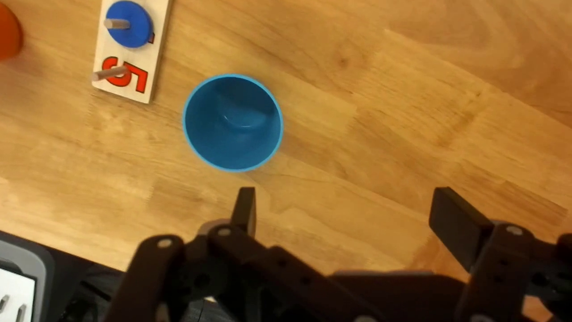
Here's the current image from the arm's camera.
1. What depth does the camera see the blue cup at pixel (232, 125) at (m)?
0.339 meters
2. From the camera's point of view, which is nearer: the blue disc at pixel (136, 31) or the spot at pixel (547, 222)?
the blue disc at pixel (136, 31)
3. What depth would a depth sensor at the camera report for the pale peg board at pixel (129, 52) (m)?
0.303 meters
4. Any idea how far the blue cup at pixel (232, 125) is from the pale peg board at pixel (129, 52) (m)?
0.115 meters
5. distance from camera to the spot at pixel (371, 193) (m)?
0.371 meters
6. Looking at this photo, what's the depth of the spot at pixel (401, 137) (m)?
0.346 meters
7. What distance separates the spot at pixel (347, 218) from the camera (m)?
0.384 meters
8. Estimate the camera's range to the spot at pixel (326, 96). I need it in m.
0.330 meters
